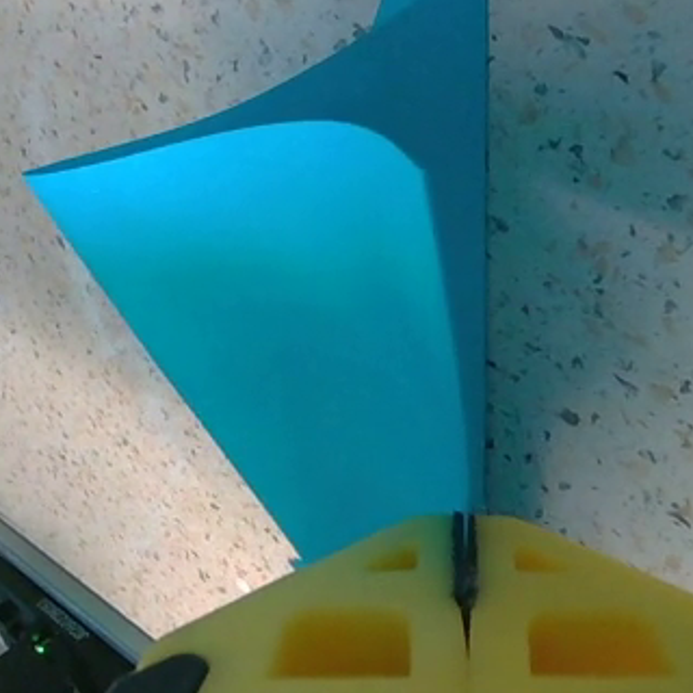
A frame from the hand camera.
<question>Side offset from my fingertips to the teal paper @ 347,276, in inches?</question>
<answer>0.7 left</answer>
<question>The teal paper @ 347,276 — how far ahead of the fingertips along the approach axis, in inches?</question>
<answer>1.4</answer>
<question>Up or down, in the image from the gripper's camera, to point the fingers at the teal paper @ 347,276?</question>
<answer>up</answer>
